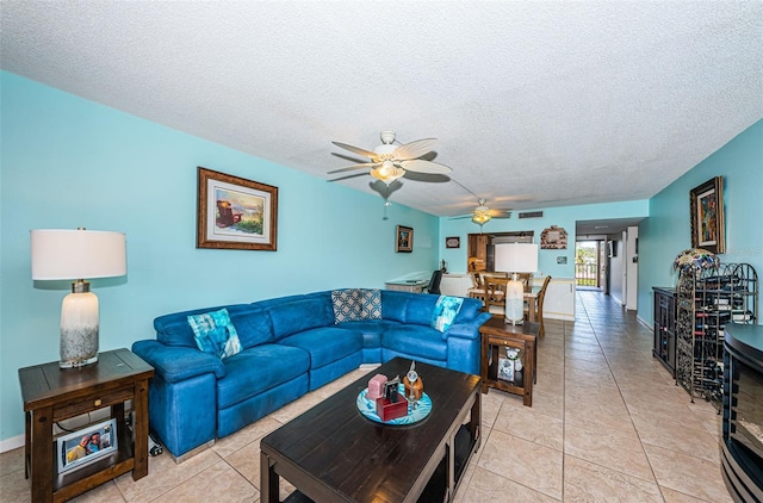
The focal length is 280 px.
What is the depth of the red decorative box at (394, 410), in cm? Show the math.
Edges: (376, 408), (408, 408)
Physical size ≈ 17.3 cm
Size in pixels = 408 − 376 = 32 px
Distance from the camera = focal length × physical size / size in pixels = 280 × 17.3 / 32 = 151.4 cm
